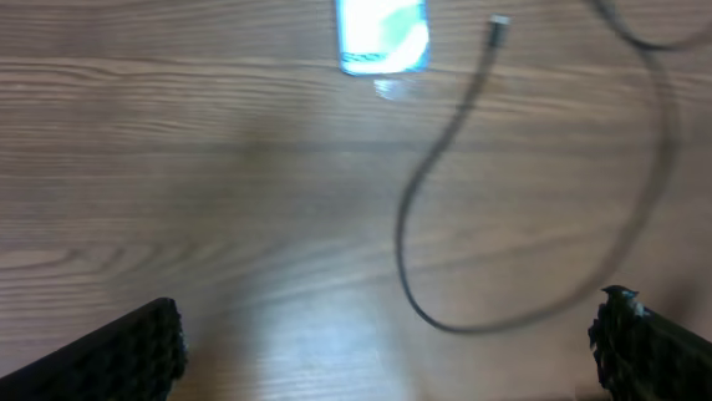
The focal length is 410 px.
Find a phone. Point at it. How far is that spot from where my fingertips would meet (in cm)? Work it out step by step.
Where the fingertips would meet: at (373, 321), depth ≈ 9.5 cm
Phone: at (382, 23), depth ≈ 35.5 cm
Ahead = object depth − fingertip depth = 35.5 − 9.5 = 26.0 cm
Right of the fingertips ≈ 0.6 cm
Down from the fingertips ≈ -17.0 cm
Total distance = √(ahead² + right² + down²) = √(26.0² + 0.6² + (-17.0)²) = 31.1 cm
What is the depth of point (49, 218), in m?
0.34
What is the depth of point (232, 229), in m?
0.37
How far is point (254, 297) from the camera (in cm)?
38.1
